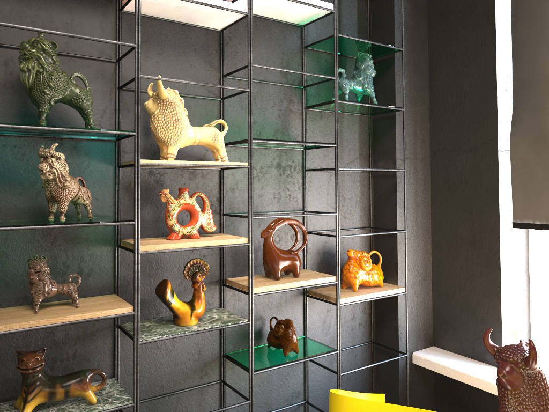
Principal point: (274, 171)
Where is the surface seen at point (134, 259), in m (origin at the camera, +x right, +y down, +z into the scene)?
(-0.52, 0.33, 1.78)

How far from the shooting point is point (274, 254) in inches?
87.7

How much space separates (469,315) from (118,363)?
73.1 inches

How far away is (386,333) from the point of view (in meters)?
2.76

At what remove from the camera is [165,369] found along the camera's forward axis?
2111 mm

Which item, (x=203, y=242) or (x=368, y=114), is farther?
(x=368, y=114)

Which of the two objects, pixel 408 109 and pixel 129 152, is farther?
pixel 408 109

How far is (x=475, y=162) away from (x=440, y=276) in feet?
2.31

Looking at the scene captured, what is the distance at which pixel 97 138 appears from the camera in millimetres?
1970

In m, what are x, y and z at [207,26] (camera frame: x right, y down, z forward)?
(-0.32, -0.69, 2.26)

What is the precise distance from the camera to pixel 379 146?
111 inches

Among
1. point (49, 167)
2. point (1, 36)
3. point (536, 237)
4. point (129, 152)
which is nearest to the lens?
point (49, 167)

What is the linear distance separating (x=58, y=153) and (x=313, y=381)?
1792 mm

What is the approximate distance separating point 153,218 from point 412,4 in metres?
1.95

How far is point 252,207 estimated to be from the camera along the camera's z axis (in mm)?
2068

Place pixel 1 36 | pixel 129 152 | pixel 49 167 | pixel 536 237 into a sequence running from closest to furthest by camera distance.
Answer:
pixel 49 167
pixel 1 36
pixel 129 152
pixel 536 237

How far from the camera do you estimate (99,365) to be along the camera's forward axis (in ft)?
6.42

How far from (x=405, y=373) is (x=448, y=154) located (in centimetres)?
128

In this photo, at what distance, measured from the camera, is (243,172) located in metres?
2.36

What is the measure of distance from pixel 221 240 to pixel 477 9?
6.23 ft

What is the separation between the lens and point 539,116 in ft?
7.67

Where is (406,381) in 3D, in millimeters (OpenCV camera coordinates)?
(721, 1146, 2587)
